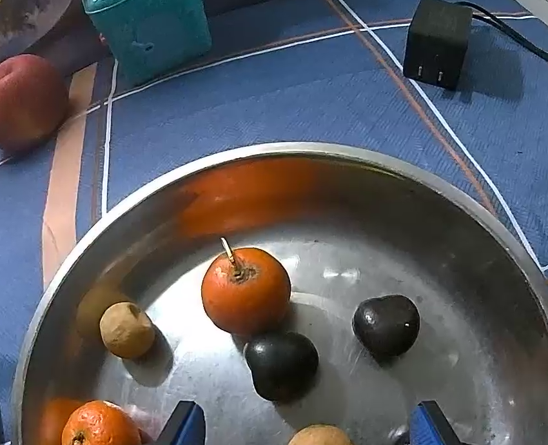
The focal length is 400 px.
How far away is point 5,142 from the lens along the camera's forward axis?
0.251 meters

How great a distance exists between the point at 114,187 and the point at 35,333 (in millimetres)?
99

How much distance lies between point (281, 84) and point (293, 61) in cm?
2.7

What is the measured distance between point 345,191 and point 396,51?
152 millimetres

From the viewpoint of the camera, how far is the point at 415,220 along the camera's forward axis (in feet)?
0.531

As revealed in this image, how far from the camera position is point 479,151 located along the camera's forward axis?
0.659ft

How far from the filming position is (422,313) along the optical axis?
0.158 meters

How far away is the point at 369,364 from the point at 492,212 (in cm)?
10.1

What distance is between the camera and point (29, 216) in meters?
0.226

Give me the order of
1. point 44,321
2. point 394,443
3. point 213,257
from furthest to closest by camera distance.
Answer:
point 213,257 > point 44,321 > point 394,443

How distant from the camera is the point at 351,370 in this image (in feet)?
0.499

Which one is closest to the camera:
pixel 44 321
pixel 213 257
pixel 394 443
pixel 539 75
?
pixel 394 443

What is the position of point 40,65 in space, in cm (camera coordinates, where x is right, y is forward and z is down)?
(-17.6, 24.8, -12.9)

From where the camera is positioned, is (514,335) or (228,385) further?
(228,385)

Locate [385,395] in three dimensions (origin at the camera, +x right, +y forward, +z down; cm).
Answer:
(4.5, 14.4, 6.9)

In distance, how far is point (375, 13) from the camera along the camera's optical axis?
294 millimetres

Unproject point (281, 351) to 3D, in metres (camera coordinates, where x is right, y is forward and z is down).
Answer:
(0.002, 0.140, 0.047)

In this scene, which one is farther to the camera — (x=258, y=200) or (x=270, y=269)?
(x=258, y=200)

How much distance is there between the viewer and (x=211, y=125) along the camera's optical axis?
23.7 centimetres

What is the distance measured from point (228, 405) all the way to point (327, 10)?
0.307 metres

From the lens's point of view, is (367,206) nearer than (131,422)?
No

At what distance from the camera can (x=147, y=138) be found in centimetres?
24.0

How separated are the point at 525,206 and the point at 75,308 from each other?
0.229 metres
